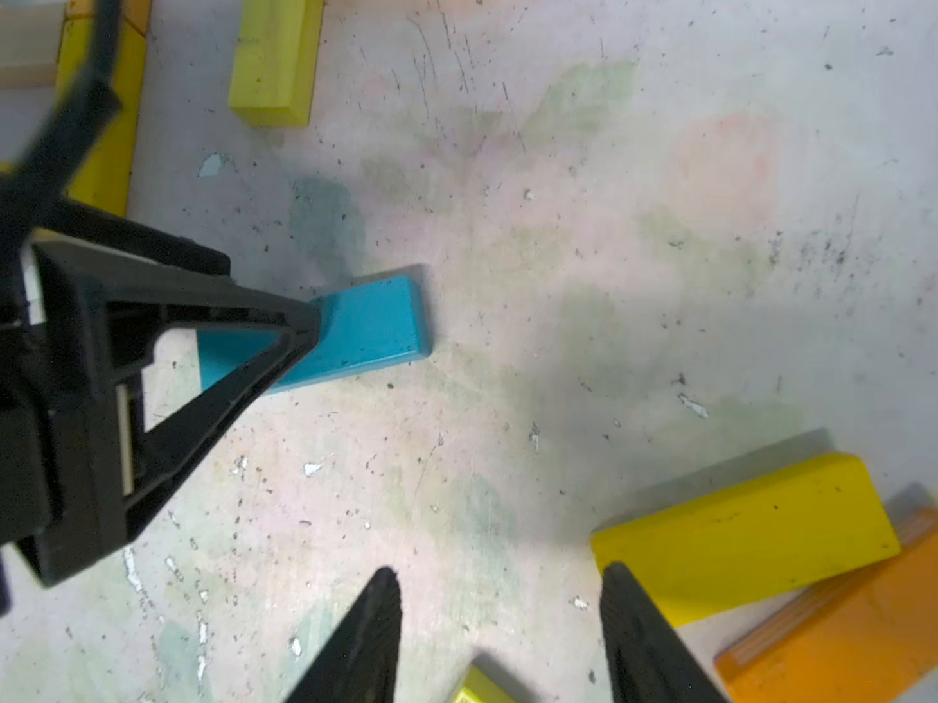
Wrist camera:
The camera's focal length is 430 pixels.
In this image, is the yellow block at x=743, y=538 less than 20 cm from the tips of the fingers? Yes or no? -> yes
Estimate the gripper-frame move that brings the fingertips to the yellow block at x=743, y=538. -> right 8.2 cm, down 3.1 cm, forward 3.8 cm
